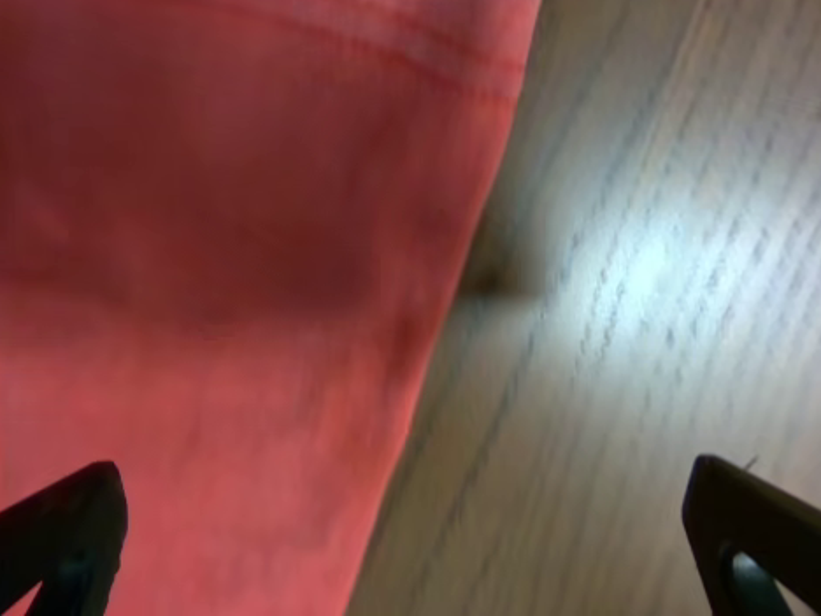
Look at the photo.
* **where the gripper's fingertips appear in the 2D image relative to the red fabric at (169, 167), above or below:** Below
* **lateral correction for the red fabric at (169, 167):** Left
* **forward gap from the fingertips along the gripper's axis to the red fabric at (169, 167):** 0.04 meters
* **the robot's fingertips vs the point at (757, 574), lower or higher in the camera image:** Higher
